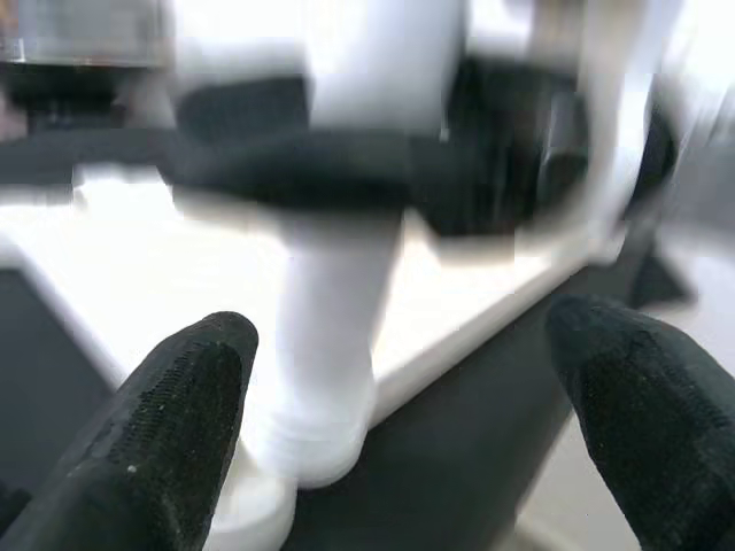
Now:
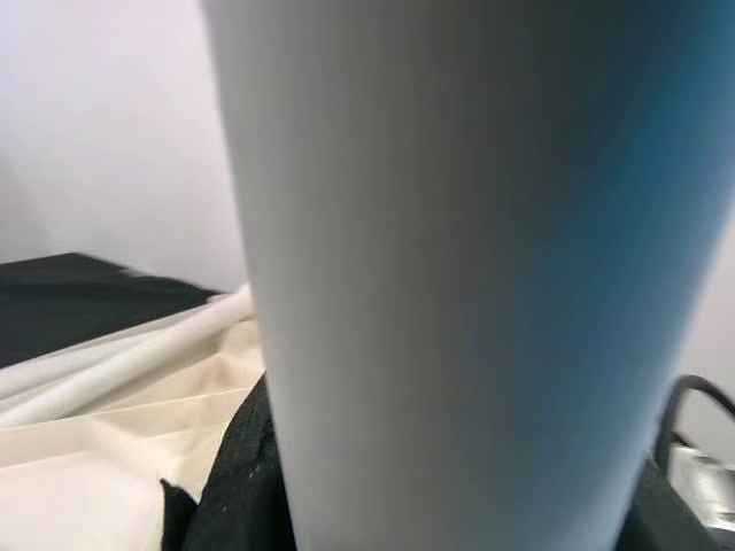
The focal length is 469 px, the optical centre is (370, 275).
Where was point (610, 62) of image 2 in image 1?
out of view
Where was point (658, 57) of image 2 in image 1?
out of view
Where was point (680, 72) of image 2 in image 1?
out of view
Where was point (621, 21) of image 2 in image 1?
out of view
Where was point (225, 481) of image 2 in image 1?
on the gripper
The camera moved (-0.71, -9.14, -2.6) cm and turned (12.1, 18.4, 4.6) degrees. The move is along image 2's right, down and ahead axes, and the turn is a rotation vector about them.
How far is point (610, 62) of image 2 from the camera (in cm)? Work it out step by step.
Same point in image 1: out of view, so can't triangulate
Depth ≈ 4.3 cm
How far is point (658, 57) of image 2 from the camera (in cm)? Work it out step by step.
Same point in image 1: out of view, so can't triangulate
Depth ≈ 4.3 cm
